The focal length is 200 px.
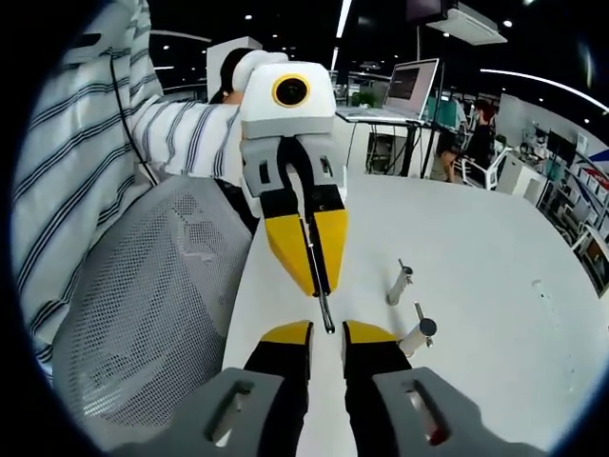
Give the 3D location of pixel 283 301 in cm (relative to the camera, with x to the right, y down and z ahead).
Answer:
(-4.2, 8.7, 24.5)

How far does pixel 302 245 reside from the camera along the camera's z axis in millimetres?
107

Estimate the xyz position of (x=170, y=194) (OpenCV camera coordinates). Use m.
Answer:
(-0.195, -0.051, 0.216)

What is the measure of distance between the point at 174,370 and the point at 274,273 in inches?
7.68

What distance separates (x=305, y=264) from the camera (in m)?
0.104

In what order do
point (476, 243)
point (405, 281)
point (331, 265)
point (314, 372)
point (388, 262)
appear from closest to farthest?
1. point (331, 265)
2. point (314, 372)
3. point (405, 281)
4. point (388, 262)
5. point (476, 243)

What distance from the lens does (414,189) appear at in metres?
0.500

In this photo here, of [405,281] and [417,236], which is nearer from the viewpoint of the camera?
[405,281]

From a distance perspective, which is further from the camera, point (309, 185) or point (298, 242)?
point (309, 185)

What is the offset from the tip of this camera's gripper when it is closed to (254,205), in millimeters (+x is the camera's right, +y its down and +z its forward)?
(-44, -80, 0)

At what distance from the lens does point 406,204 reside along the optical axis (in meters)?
0.439

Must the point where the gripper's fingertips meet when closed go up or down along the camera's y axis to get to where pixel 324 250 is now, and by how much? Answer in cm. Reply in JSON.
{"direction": "up", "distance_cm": 5.2}

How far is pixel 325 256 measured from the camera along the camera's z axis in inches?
4.24

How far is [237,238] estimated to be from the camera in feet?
1.044

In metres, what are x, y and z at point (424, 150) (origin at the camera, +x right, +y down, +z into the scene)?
(1.021, -0.768, 1.581)

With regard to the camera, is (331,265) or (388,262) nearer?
(331,265)

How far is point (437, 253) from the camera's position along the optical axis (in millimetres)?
311

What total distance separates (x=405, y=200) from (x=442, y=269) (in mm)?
219

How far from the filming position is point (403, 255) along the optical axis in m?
0.310

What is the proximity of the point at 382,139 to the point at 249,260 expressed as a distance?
8.055 ft

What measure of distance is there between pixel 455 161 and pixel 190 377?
219.3 cm

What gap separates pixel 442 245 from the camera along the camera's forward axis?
0.329m

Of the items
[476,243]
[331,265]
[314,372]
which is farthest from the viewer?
[476,243]

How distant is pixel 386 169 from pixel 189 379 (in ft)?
8.239

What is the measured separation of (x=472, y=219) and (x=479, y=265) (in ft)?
0.588

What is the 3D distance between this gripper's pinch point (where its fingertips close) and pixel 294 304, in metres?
0.124

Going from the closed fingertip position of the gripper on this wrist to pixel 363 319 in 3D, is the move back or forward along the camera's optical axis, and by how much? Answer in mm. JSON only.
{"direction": "forward", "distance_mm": 100}
